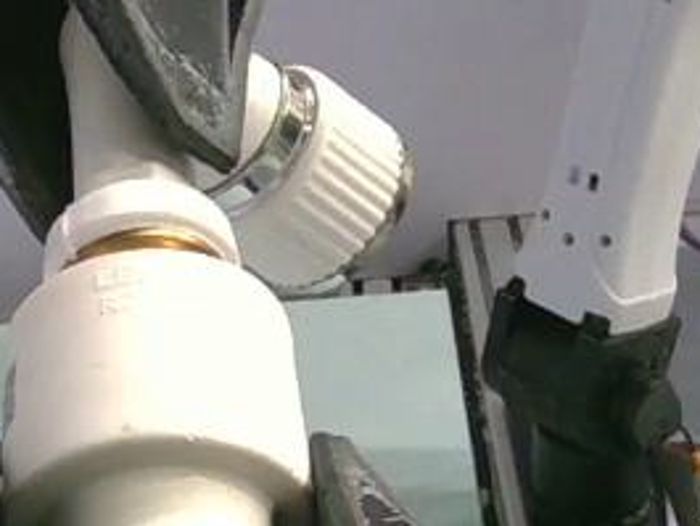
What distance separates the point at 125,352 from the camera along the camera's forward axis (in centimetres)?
12.5

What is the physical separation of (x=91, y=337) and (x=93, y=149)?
0.157ft

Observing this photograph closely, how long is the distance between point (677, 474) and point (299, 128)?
49.5 centimetres

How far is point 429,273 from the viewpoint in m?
0.92

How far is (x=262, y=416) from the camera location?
12.6cm

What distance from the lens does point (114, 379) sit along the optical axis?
12.2cm

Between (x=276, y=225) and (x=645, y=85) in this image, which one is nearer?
(x=276, y=225)

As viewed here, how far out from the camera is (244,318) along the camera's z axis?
0.443 ft

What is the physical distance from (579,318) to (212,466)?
442mm

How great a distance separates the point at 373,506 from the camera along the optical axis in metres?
0.12

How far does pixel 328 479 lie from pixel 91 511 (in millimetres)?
26

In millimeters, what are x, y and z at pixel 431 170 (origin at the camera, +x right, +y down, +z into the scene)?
(59, -70, 898)

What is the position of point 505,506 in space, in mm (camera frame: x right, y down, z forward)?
(86, 140, 662)

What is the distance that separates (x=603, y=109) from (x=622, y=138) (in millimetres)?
15

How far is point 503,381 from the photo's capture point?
0.58 meters

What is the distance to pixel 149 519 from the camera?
11.4 cm

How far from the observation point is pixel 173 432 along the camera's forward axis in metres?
0.12

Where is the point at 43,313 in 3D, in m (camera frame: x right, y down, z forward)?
(-0.037, 0.006, 0.134)

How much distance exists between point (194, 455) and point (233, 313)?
21mm
